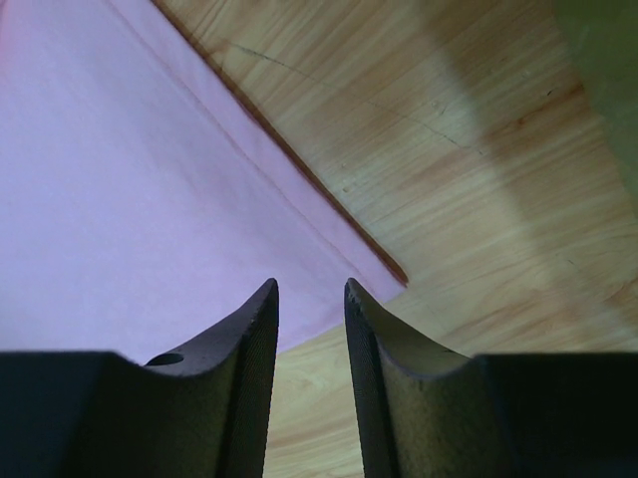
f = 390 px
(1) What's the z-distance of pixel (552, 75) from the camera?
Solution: about 0.157m
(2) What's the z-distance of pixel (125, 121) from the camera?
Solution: about 0.210m
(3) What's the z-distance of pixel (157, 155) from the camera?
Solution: about 0.215m
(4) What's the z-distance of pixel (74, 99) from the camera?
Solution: about 0.210m
